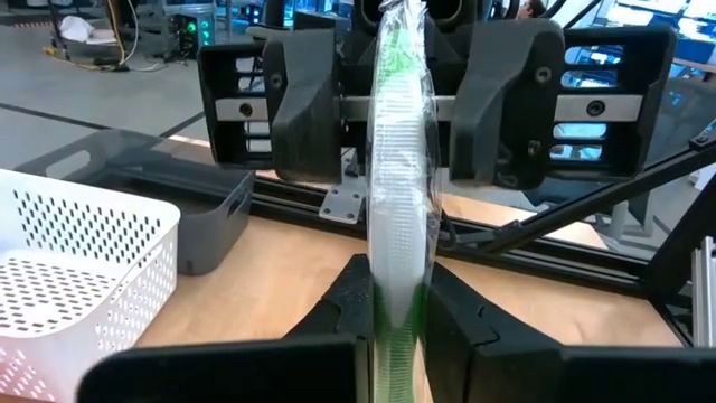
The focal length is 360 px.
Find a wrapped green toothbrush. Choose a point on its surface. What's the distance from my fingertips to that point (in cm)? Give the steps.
Where the fingertips would meet: pixel (394, 268), depth ≈ 11.0 cm
Wrapped green toothbrush: pixel (397, 202), depth ≈ 8.1 cm
Ahead = object depth − fingertip depth = 8.1 − 11.0 = -2.9 cm
Right of the fingertips ≈ -0.2 cm
Down from the fingertips ≈ -2.0 cm
Distance = √(ahead² + right² + down²) = √((-2.9)² + (-0.2)² + (-2.0)²) = 3.5 cm
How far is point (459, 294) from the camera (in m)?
0.078
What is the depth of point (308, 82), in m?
0.116
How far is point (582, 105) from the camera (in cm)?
13.5
